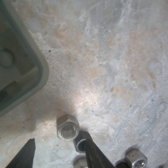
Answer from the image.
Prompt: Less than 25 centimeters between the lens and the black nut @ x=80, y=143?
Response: yes

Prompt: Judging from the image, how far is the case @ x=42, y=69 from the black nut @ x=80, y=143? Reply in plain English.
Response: Estimated: 8.3 centimeters.

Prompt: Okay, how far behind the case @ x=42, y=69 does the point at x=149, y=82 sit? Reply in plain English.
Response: 5.4 centimeters.

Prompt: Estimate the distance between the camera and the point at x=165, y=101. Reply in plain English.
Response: Its depth is about 15.6 centimeters.

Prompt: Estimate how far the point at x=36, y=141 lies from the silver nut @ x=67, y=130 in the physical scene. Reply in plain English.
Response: It's about 4.1 centimeters.

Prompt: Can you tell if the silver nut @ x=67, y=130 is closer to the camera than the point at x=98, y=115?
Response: yes

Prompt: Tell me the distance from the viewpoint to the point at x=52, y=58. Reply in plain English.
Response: Depth: 8.5 centimeters.

